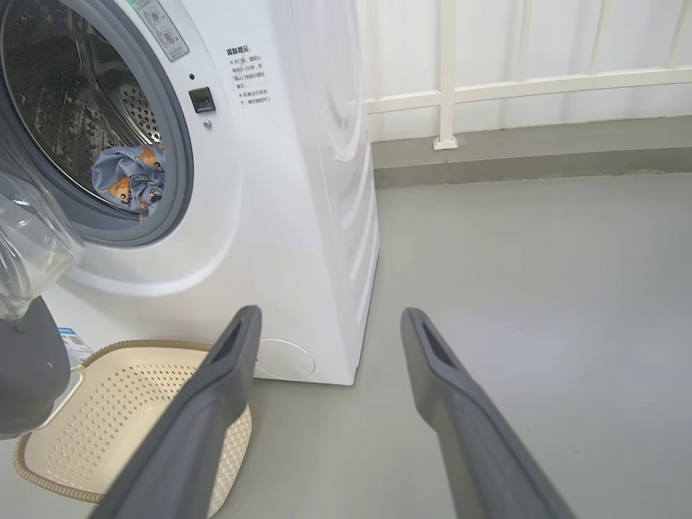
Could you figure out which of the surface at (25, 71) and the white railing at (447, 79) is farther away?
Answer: The white railing at (447, 79)
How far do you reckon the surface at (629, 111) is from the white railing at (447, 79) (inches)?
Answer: 22.5 in
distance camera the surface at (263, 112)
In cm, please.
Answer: 30.4 cm
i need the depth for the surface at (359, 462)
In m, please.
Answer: 0.471 m
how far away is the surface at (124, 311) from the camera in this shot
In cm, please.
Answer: 52.8 cm
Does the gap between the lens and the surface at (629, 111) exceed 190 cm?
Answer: No
